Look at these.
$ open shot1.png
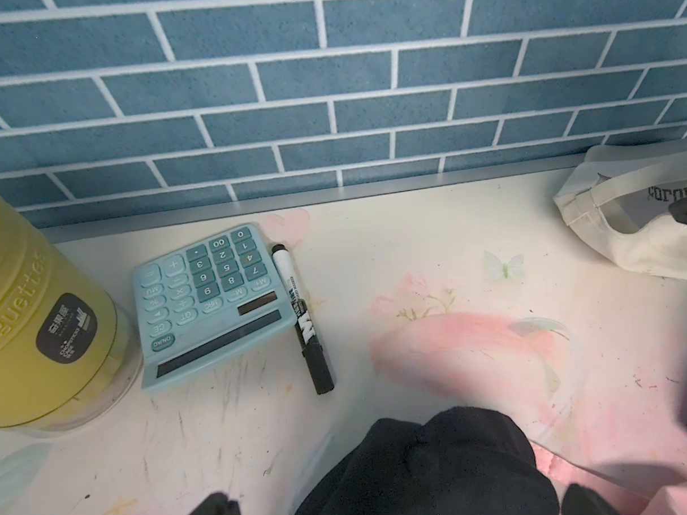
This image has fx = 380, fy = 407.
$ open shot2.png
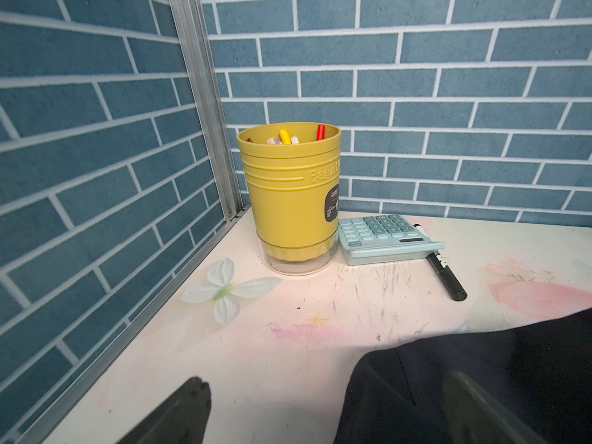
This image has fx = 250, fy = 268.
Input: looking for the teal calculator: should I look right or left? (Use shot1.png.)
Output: left
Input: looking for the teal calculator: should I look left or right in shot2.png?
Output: right
